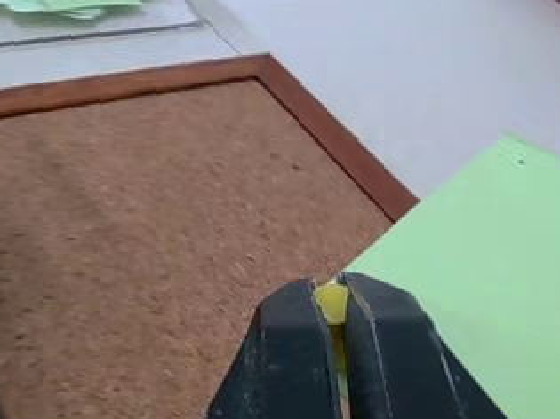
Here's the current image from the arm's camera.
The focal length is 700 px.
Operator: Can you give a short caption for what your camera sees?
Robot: Gripper holding a yellow object by a corkboard
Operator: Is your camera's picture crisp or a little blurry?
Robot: A little blurry
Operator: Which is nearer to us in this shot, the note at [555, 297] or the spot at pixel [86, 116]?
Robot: The note at [555, 297]
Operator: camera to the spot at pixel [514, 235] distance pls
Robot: 139mm
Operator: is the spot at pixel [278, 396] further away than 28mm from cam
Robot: Yes
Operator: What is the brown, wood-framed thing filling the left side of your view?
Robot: A corkboard
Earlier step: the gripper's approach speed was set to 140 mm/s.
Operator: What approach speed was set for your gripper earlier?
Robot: 140 mm/s
